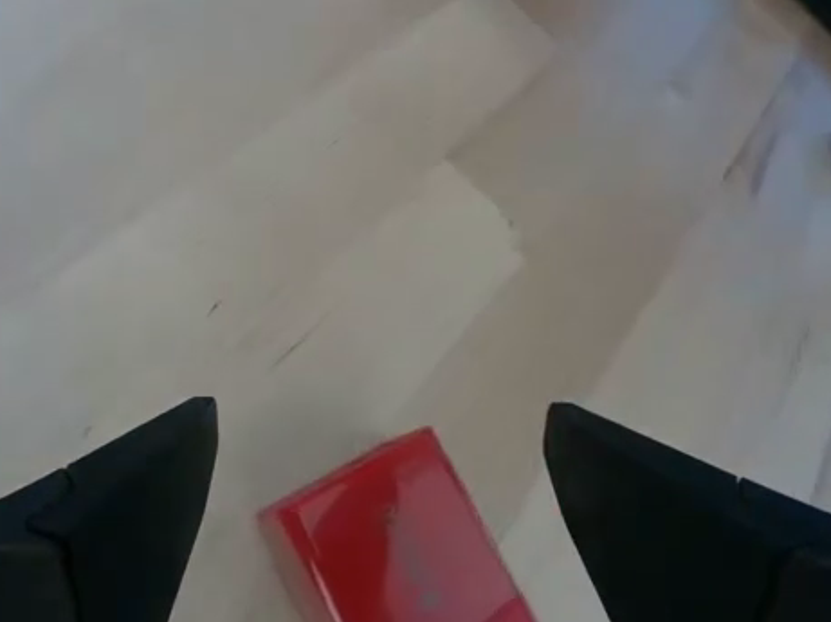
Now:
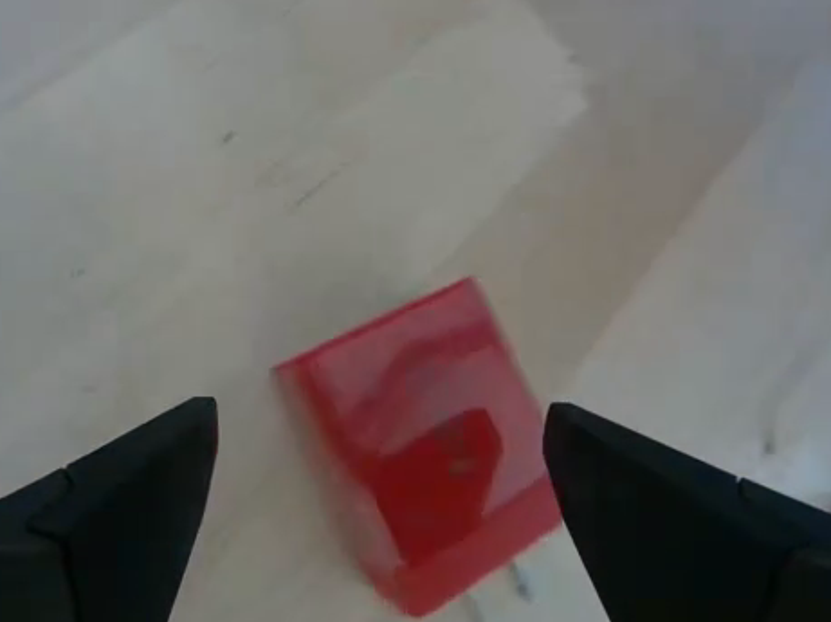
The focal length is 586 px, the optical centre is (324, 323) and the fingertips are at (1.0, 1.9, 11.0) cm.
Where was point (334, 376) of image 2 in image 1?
[312, 517]
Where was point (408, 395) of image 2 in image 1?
[380, 535]
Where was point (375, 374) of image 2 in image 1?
[350, 514]
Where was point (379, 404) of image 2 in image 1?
[354, 542]
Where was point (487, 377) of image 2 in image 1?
[449, 517]
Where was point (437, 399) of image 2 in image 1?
[405, 538]
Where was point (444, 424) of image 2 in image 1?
[413, 559]
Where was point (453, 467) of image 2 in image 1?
[425, 597]
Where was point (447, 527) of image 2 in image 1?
out of view
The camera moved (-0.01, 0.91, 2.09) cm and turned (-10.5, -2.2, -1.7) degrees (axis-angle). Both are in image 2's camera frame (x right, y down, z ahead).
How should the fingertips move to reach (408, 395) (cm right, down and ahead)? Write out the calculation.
In image 1: (380, 535)
Lens distortion: small
Corrected for the turn = (380, 535) rotated by (10.5, 2.2, 1.7) degrees = (395, 422)
Parallax in y = 422 - 395 = 27 px
Pixels from centre = 422 - 323 = 99 px
Depth = (focal length * move down - pixels from centre * move ahead) / parallax = (586 * 0.91 - 99 * 2.09) / 27 = (533.26 - 206.91) / 27 = 326.35 / 27 = 12.1 cm
Right of the camera = (x - centre x) * depth / focal length = (408 - 324) * 12.1 / 586 = 1.7 cm
Down from the camera = (y - centre y) * depth / focal length = (395 - 323) * 12.1 / 586 = 1.5 cm
From the fingertips = (right, down, depth) - fingertips = (1.7, 1.5, 12.1) - (1.0, 1.9, 11.0) = (0.7, -0.4, 1.1) cm
If I closed now, would that point be between the fingertips? maybe
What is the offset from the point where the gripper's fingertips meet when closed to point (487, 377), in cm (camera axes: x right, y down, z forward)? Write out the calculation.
In image 1: (449, 517)
Lens distortion: small
Corrected for the turn = (449, 517) rotated by (10.5, 2.2, 1.7) degrees = (463, 408)
Parallax in y = 408 - 377 = 31 px
Pixels from centre = 408 - 323 = 85 px
Depth = (focal length * move down - pixels from centre * move ahead) / parallax = (586 * 0.91 - 85 * 2.09) / 31 = (533.26 - 177.65) / 31 = 355.61 / 31 = 11.5 cm
Right of the camera = (x - centre x) * depth / focal length = (487 - 324) * 11.5 / 586 = 3.2 cm
Down from the camera = (y - centre y) * depth / focal length = (377 - 323) * 11.5 / 586 = 1.1 cm
From the fingertips = (right, down, depth) - fingertips = (3.2, 1.1, 11.5) - (1.0, 1.9, 11.0) = (2.2, -0.8, 0.5) cm
If I closed now, would that point be between the fingertips? maybe
